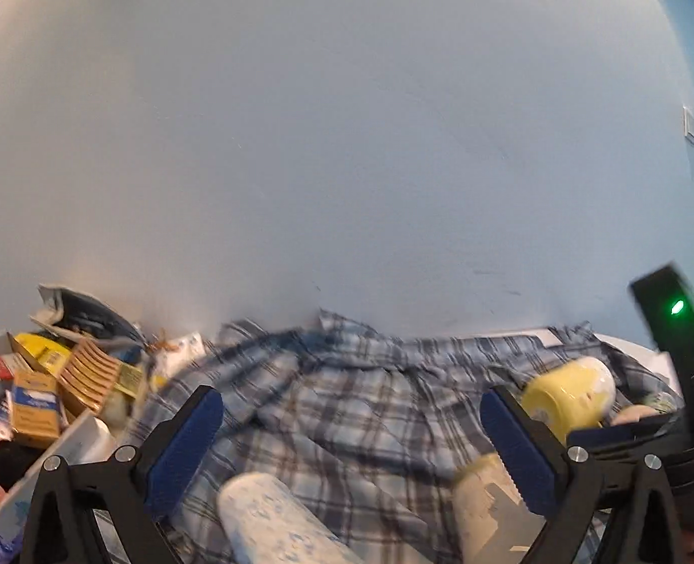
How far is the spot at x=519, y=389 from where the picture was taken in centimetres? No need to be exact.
35
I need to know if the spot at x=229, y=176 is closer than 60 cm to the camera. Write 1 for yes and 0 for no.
1
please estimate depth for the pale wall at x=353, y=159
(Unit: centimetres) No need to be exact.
39
